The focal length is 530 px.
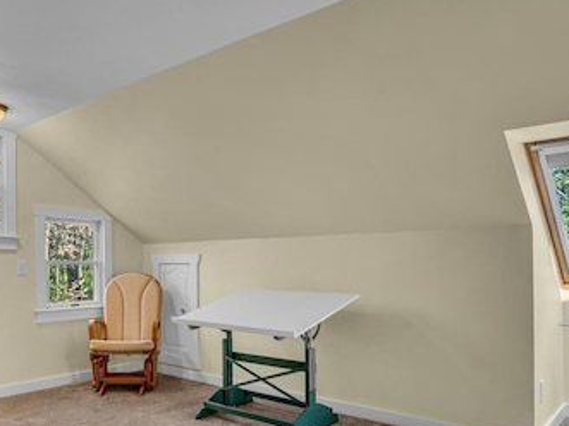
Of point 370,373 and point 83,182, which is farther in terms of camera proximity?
point 83,182

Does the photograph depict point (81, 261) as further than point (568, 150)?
Yes

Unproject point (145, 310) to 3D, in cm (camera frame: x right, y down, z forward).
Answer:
(-132, 92, 483)

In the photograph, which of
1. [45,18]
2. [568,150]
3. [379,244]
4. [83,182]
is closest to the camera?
[45,18]

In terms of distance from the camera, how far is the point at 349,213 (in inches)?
152

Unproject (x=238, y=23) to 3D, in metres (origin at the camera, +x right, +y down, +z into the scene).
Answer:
(-0.24, -0.90, 2.63)

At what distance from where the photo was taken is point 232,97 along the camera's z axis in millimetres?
3279

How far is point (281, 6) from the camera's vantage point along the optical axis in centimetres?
248

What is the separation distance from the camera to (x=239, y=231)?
180 inches

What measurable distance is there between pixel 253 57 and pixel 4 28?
127 cm

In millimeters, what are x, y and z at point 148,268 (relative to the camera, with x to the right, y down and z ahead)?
(-1453, 598, 5488)

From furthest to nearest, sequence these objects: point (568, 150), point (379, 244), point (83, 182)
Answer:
point (83, 182) → point (379, 244) → point (568, 150)

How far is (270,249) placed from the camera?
14.8 feet

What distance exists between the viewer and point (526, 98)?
2.70 meters

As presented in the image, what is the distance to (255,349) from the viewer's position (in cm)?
448

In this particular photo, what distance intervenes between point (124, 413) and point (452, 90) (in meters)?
3.08

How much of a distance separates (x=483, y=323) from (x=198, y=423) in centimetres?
200

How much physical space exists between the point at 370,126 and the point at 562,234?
157 cm

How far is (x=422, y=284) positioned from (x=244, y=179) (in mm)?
1445

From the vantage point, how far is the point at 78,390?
14.5 feet

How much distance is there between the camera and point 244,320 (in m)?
3.49

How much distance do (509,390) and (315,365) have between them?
1.23 meters
